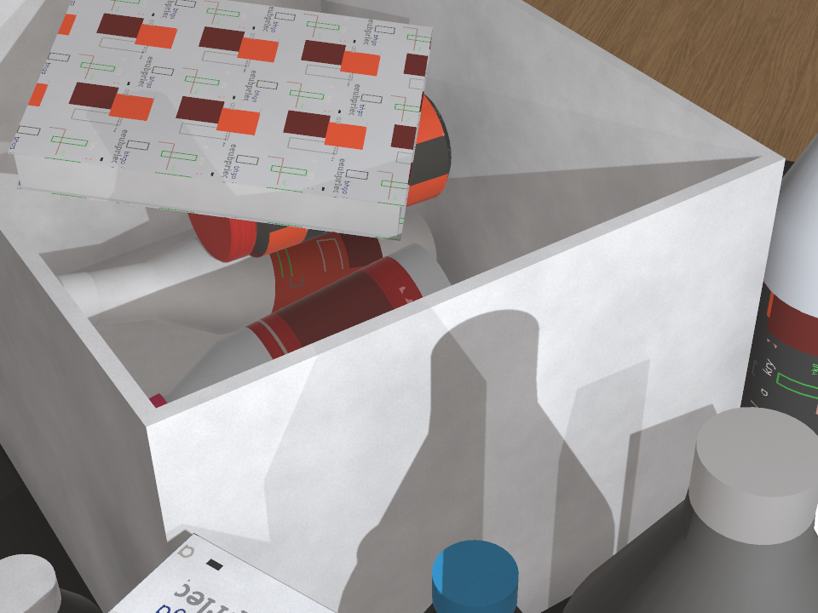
point (670, 240) camera depth: 57.3cm
estimated depth of the book @ (229, 112): 68.8cm
proximity winner point (740, 190) vs point (197, 110): point (740, 190)
measured depth of point (95, 308): 71.9cm
point (641, 200)–the book @ (229, 112) distance: 21.0cm
d_depth(point (641, 200), point (98, 427)): 14.7cm
point-to-point distance point (95, 308)–point (740, 190): 33.9cm
